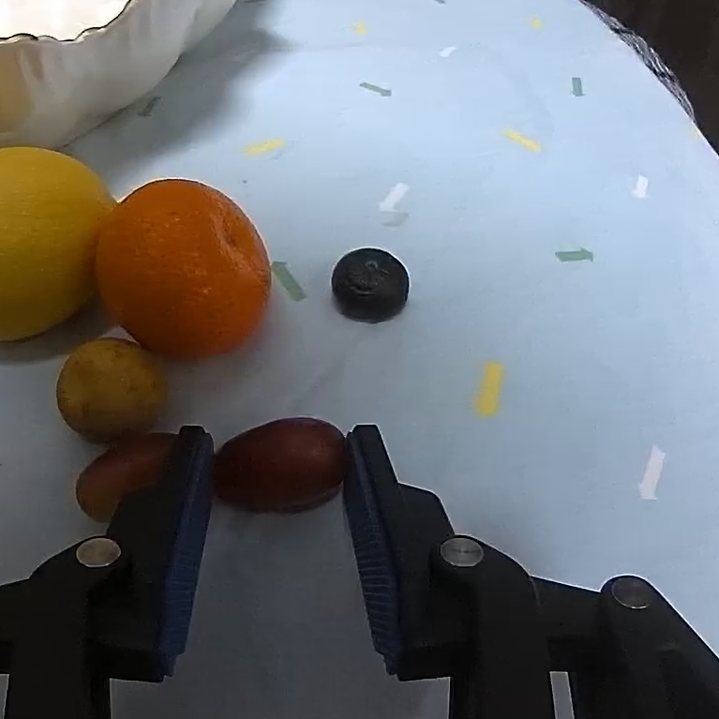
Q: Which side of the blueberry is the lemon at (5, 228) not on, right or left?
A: Right
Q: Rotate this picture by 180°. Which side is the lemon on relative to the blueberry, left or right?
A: Right
